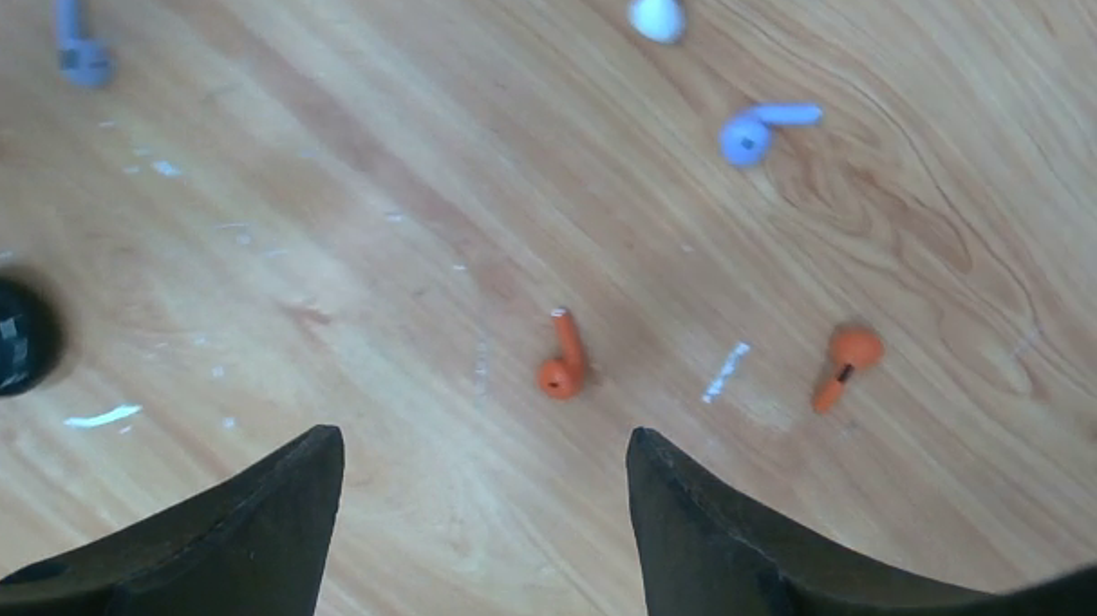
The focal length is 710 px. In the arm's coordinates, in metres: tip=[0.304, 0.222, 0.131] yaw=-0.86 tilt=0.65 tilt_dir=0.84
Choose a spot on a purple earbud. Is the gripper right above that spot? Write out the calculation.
Purple earbud: at (87, 65)
Spot straight below the gripper: (525, 337)
Offset right in the image: about -0.156 m
Offset up in the image: about 0.096 m
Image right, in the arm's axes = (cos(yaw), sin(yaw)) = (cos(-0.86), sin(-0.86)) = (0.652, -0.758)
Image up, in the arm's axes = (-sin(yaw), cos(yaw)) = (0.758, 0.652)
Move = offset right * image right + offset up * image up = -0.156 * (0.652, -0.758) + 0.096 * (0.758, 0.652) = (-0.029, 0.181) m
New position = tip + move = (0.304, 0.222) + (-0.029, 0.181) = (0.275, 0.403) m
Distance to move = sqrt((-0.029)^2 + 0.181^2) = 0.183 m
Lined up (within 0.02 m)? 0.183 >= 0.02, so no
